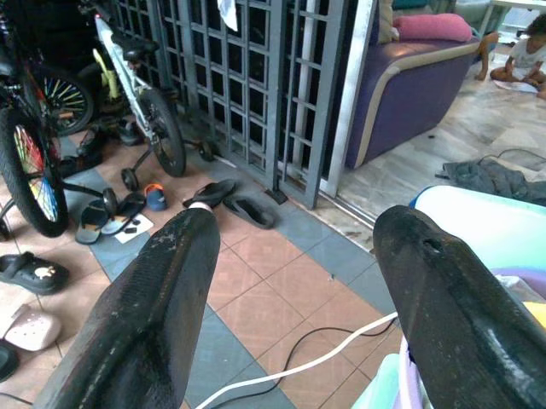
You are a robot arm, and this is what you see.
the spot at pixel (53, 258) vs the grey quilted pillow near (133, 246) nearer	Grey quilted pillow not visible
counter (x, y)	Not found
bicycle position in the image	(51, 129)
